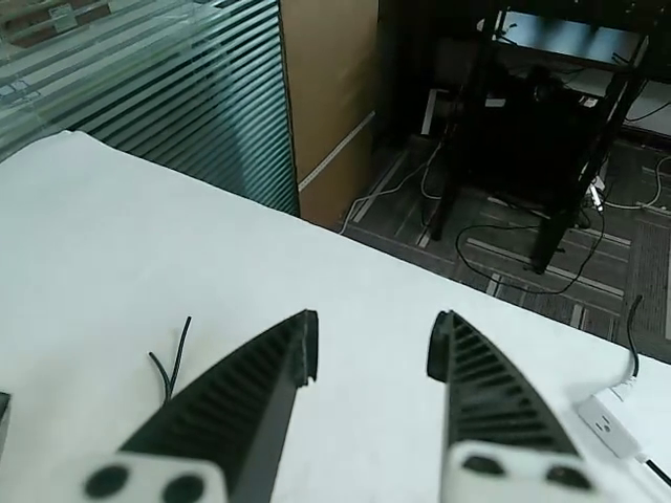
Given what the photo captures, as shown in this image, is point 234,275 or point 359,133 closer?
point 234,275

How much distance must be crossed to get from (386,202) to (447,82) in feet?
1.74

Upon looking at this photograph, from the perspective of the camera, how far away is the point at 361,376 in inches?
16.61

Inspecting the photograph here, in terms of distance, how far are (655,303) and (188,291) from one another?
1.34m

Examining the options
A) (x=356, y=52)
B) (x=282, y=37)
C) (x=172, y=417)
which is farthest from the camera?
(x=356, y=52)

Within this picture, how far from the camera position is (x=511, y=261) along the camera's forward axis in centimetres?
143.0

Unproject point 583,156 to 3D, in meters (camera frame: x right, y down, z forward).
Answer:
(0.665, -0.267, 1.326)

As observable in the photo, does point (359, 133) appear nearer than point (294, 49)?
No

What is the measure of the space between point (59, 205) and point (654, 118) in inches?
79.37

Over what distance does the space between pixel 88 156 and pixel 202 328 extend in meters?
0.33

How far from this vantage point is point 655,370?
427 millimetres

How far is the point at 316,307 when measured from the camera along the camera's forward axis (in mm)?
468

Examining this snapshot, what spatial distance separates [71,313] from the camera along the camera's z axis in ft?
1.52

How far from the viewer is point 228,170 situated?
107.2 centimetres

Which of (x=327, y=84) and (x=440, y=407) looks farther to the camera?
(x=327, y=84)

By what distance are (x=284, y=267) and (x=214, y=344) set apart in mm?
108

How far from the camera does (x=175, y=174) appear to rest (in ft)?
1.97

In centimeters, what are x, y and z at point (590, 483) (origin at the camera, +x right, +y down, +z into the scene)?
(3.9, 3.7, 7.6)

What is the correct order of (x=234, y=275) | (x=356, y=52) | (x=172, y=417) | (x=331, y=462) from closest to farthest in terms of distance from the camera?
(x=172, y=417) < (x=331, y=462) < (x=234, y=275) < (x=356, y=52)

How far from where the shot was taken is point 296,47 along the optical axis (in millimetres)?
1076

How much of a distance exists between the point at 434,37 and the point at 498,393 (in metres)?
1.77

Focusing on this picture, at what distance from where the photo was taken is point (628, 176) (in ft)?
5.60

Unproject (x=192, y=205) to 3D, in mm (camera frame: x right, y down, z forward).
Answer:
(-182, -55, 562)
